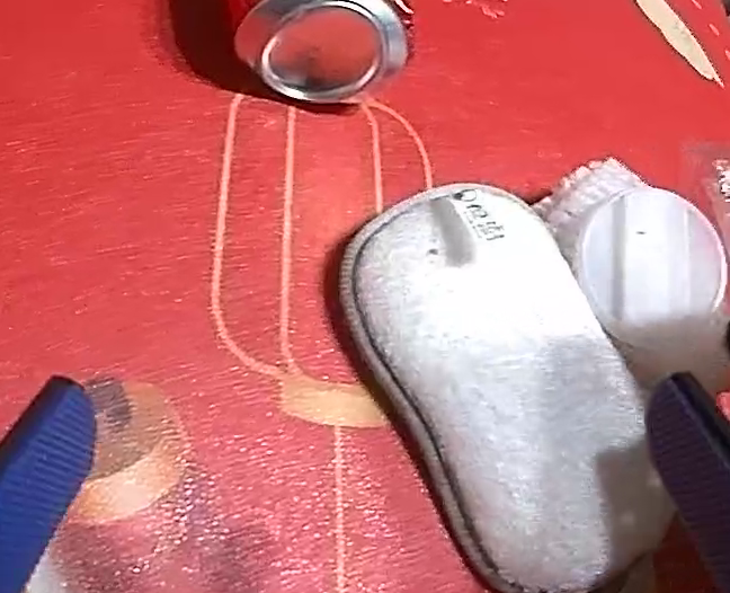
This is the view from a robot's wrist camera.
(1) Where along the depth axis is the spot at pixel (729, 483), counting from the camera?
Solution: 3.6 inches
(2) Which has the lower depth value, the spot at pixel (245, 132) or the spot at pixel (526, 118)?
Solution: The spot at pixel (245, 132)
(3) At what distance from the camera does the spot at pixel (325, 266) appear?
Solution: 9.8 inches
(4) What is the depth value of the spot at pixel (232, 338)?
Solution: 8.7 inches
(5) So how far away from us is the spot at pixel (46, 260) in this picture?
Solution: 7.9 inches
